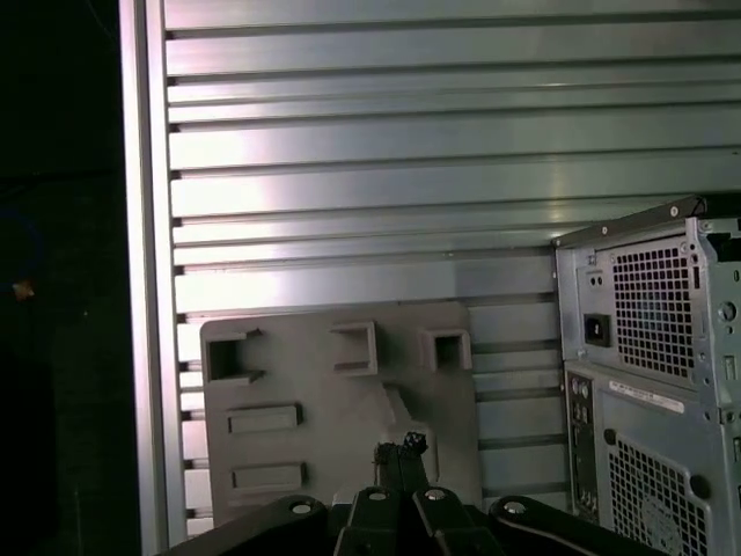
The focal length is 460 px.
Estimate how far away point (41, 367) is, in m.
1.180
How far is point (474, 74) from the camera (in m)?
0.390
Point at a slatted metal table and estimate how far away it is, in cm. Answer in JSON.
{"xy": [371, 152], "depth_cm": 38.6}
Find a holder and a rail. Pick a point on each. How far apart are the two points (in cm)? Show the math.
Holder: pixel (314, 383), depth ≈ 37.1 cm
Rail: pixel (145, 279), depth ≈ 37.8 cm
Difference across the image ≈ 16.4 cm
Depth difference = 37.8 − 37.1 = 0.7 cm
Straight-line distance = √(difference across the image² + depth difference²) = √(16.4² + 0.7²) = 16.4 cm
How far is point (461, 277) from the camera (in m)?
0.384
